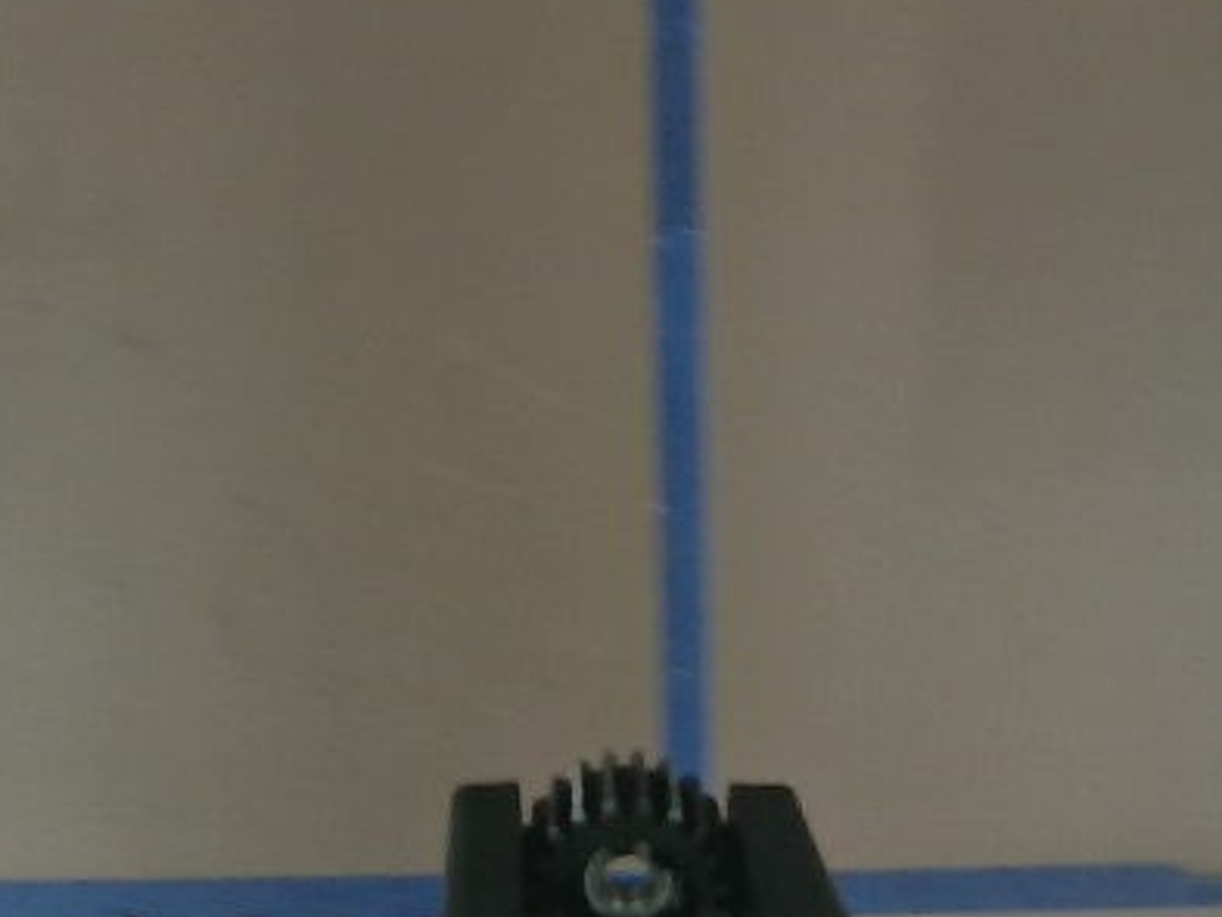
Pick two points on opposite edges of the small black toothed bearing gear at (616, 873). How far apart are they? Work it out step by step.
Physical size ≈ 1.9 cm
Endpoints: (527, 873), (722, 873)
Size in pixels = 722 - 527 = 195 px
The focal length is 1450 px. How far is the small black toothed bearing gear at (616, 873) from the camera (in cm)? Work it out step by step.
Distance = focal length * physical size / size in pixels = 1450 * 1.9 / 195 = 14.1 cm
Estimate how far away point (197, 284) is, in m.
0.290
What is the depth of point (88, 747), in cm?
29.6
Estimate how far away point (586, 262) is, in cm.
29.3
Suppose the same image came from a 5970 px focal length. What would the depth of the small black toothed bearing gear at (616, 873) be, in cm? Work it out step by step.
Distance = focal length * physical size / size in pixels = 5970 * 1.9 / 195 = 58.2 cm
